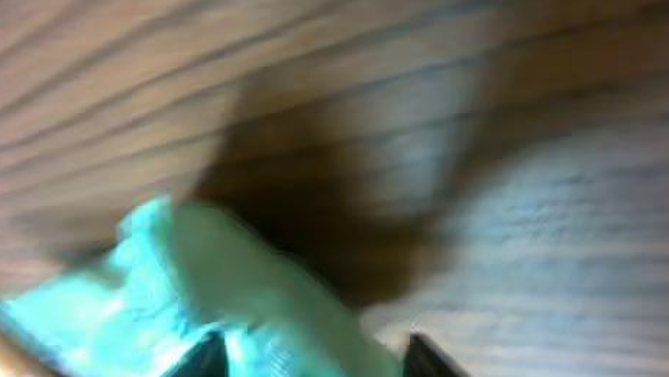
Weighing the point at (202, 52) against the point at (539, 308) for camera distance, the nearer is the point at (202, 52).
The segment joining the point at (352, 36) and the point at (229, 142) has a length of 39 mm.
Measured point to point, the point at (523, 64) and the point at (539, 308) are 62 mm apart.
Out of the point at (523, 305) and the point at (523, 64), the one further from the camera is the point at (523, 305).
Comparing how far the point at (597, 9) and the point at (229, 142) are from the camera, the farther is the point at (229, 142).
The point at (352, 36) is at a depth of 81 mm.
